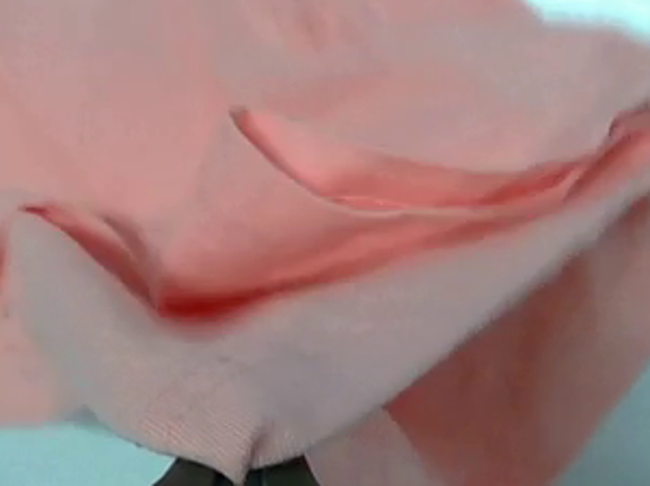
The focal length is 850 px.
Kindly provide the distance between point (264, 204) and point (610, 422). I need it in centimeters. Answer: 14.0 centimeters
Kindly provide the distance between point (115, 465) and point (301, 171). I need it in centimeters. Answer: 16.5 centimeters
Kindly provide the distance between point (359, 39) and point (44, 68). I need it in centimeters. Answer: 12.8 centimeters
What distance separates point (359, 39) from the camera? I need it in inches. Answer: 11.8 inches
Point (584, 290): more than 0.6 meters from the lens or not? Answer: No
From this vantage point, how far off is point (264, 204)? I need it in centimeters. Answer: 28.6 centimeters
